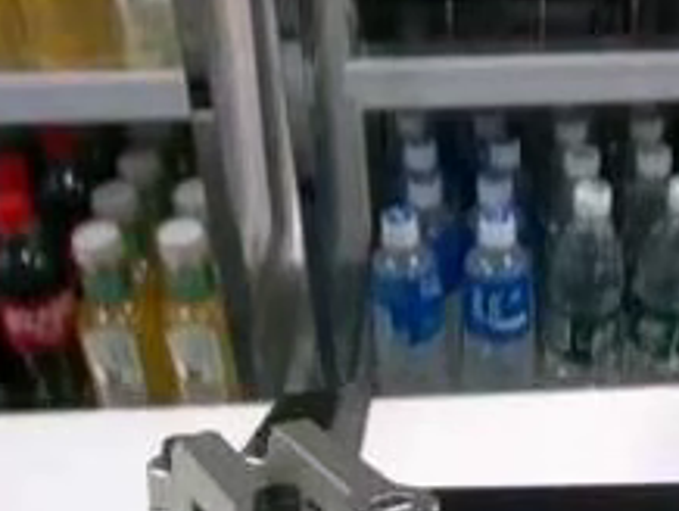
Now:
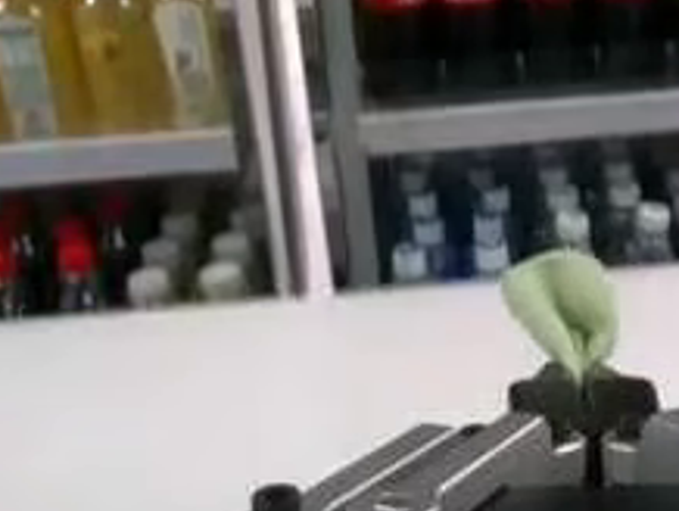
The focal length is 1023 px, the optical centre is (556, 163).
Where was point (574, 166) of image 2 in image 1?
[596, 122]
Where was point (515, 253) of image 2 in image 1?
[525, 228]
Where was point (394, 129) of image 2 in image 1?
[388, 79]
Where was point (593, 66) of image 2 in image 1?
[628, 17]
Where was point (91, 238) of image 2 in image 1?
[33, 180]
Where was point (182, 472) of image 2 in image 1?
out of view
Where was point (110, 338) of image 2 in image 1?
out of view
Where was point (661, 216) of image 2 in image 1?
out of view
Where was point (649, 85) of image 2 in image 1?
out of view
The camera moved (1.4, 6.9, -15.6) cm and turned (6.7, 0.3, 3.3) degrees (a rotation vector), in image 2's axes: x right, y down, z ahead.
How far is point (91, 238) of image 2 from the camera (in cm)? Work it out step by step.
In image 1: (33, 180)
Lens distortion: small
Without the rotation = (33, 180) rotated by (-6.7, -0.3, -3.3) degrees = (26, 331)
Disparity in y = 331 - 238 = 93 px
Pixels from centre = 331 - 163 = 168 px
Depth = (focal length * move down - pixels from centre * move ahead) / disparity = (1023 * 6.9 - 168 * (-15.6)) / 93 = (7058.7 - (-2620.8)) / 93 = 9679.5 / 93 = 104.1 cm
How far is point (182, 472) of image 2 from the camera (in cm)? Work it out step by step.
In image 1: out of view, so can't triangulate
Depth ~ 37.6 cm
